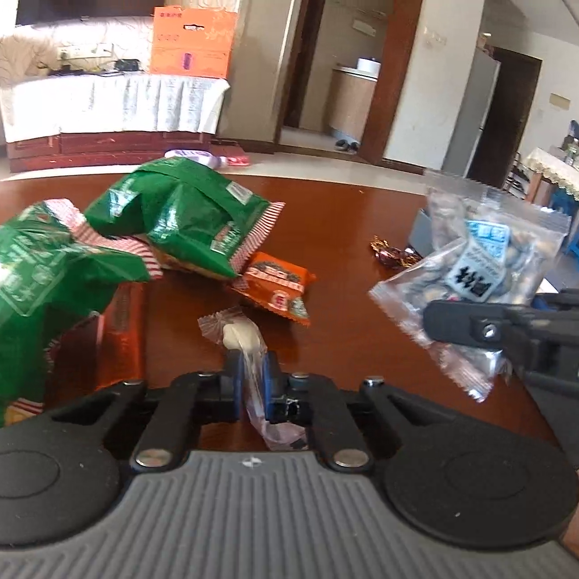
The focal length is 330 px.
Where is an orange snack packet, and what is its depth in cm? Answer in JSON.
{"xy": [272, 283], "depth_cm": 20.2}
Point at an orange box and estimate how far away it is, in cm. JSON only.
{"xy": [192, 41], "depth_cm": 129.0}
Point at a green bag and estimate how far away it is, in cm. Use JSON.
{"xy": [205, 221], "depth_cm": 20.1}
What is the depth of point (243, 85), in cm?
185.7
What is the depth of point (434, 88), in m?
2.194
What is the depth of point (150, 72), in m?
1.381
